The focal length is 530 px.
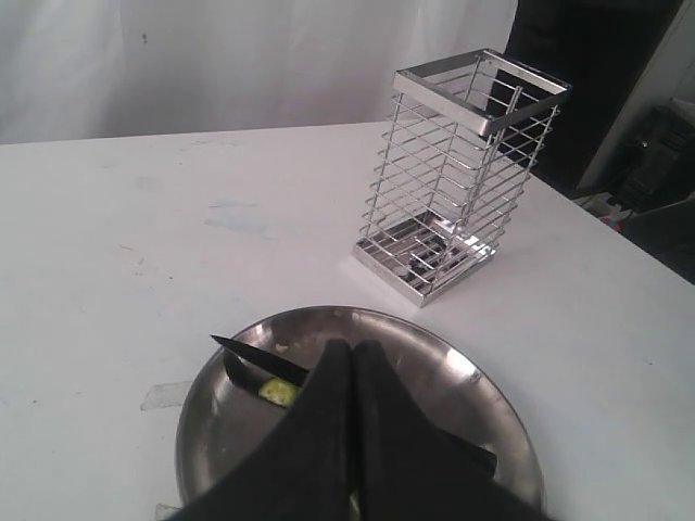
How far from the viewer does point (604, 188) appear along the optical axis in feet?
8.46

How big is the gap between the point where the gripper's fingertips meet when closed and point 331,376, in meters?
0.03

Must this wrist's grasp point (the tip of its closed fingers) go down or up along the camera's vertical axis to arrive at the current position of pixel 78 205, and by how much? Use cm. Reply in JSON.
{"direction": "up", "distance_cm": 6.3}

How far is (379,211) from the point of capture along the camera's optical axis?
0.66 m

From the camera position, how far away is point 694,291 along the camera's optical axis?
68.0 cm

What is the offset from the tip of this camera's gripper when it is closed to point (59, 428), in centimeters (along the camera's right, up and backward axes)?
(-18.6, -9.1, -22.6)

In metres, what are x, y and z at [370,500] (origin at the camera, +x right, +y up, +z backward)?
(0.003, -0.031, -0.063)

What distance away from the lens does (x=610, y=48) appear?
2.18m

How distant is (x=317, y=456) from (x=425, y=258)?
0.53 m

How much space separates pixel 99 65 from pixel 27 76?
3.15 inches

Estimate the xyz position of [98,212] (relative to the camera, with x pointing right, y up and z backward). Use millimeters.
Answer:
(-250, 24, -543)

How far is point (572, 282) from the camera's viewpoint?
2.071 ft

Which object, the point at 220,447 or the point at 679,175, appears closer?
the point at 220,447

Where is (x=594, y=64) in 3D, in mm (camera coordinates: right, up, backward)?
(1030, 713, -2237)

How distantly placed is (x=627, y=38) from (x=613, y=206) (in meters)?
0.80

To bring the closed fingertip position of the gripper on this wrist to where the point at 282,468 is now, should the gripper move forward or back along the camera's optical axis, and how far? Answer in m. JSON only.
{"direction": "back", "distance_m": 0.050}

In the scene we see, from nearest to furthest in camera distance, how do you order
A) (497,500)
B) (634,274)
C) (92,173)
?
(497,500)
(92,173)
(634,274)

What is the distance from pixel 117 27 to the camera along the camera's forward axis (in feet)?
2.14

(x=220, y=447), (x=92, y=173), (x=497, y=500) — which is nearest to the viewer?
(x=497, y=500)

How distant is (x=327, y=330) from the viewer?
467mm

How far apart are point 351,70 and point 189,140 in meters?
0.29

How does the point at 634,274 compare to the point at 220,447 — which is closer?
the point at 220,447

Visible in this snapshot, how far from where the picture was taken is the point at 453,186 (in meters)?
0.77

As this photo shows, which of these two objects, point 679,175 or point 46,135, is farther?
point 679,175

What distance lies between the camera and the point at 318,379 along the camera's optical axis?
0.10m

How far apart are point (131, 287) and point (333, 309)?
6.95 inches

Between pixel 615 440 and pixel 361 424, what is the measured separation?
0.44 m
